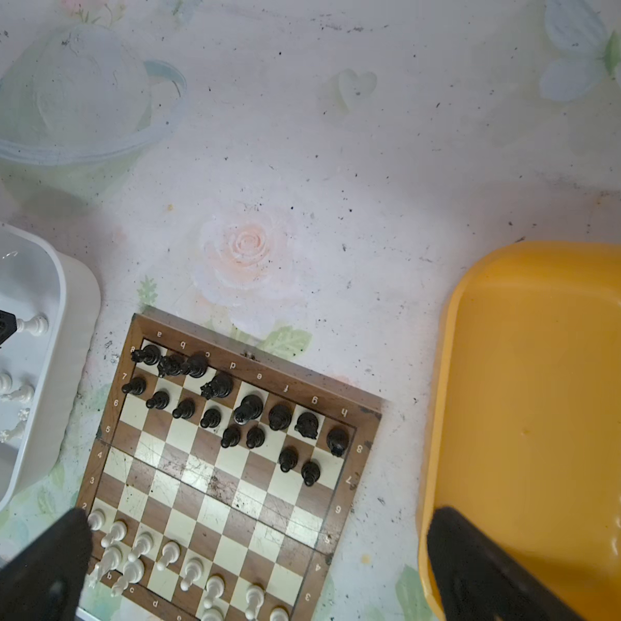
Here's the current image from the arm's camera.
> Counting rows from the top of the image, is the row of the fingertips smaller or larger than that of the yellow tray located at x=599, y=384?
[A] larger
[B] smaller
[A]
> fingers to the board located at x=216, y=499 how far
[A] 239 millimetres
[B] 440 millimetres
[A]
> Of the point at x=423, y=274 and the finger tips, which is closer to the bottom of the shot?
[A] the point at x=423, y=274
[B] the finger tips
[B]
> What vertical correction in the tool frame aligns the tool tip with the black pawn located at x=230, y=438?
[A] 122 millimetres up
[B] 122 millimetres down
[B]
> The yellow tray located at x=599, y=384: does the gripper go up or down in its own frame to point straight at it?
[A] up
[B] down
[B]
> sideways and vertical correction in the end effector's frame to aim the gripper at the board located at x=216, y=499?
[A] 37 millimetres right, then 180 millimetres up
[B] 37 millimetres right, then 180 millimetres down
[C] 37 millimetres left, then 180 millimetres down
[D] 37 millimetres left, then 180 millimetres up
[C]
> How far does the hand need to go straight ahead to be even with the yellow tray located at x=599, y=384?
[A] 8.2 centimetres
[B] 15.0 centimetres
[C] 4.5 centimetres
[B]
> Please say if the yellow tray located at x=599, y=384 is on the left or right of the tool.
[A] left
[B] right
[B]
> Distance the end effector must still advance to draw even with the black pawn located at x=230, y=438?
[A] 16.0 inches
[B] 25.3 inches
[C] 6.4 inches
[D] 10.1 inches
[C]
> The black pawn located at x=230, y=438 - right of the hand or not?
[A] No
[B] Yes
[A]
